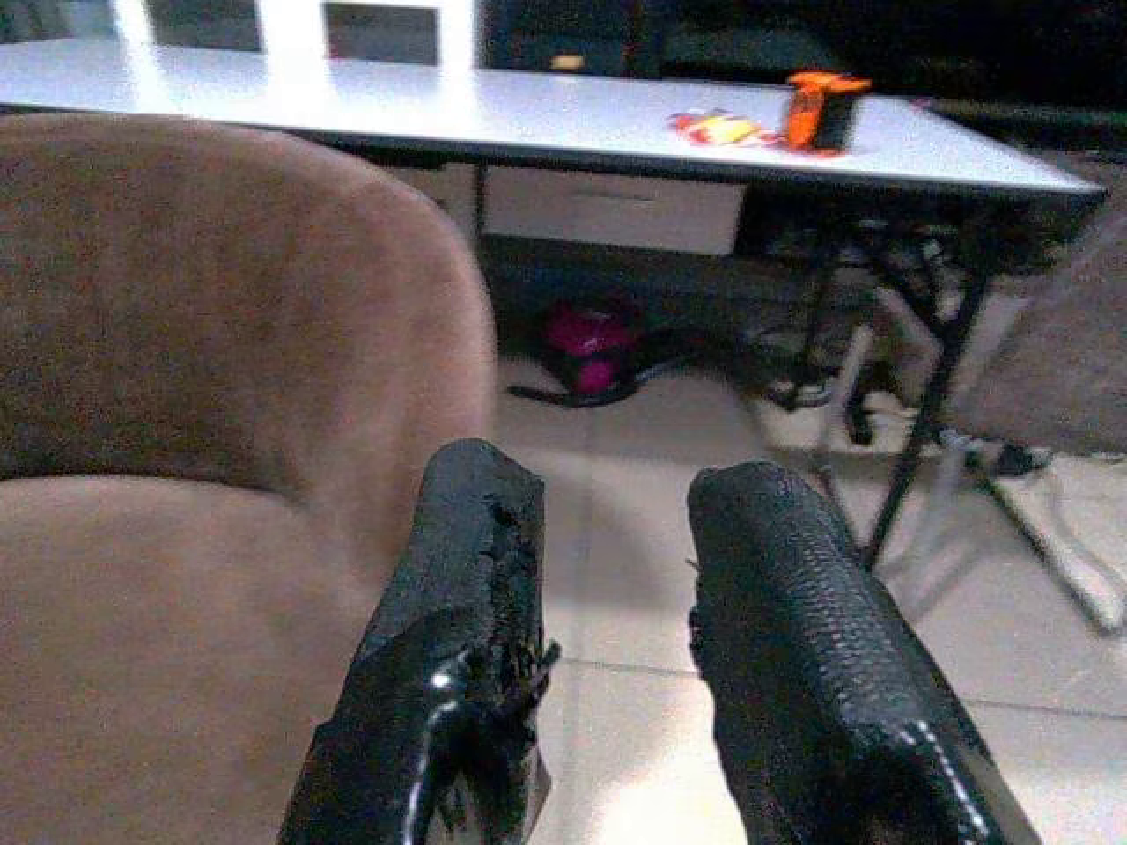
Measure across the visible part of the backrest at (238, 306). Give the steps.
Actual size ≈ 38.2 cm
Edge pixels: (213, 479), (264, 132)
Size in the image = √((264 - 213)² + (479 - 132)²) = 351 px
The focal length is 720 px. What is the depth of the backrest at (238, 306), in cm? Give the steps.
Depth = focal length · actual size / size in the image = 720 · 38.2 / 351 = 78.4 cm
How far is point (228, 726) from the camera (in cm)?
54.6
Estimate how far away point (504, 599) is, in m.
0.067
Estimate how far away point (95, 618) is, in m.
0.615
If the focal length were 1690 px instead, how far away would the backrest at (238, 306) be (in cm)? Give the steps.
Depth = focal length · actual size / size in the image = 1690 · 38.2 / 351 = 183.9 cm
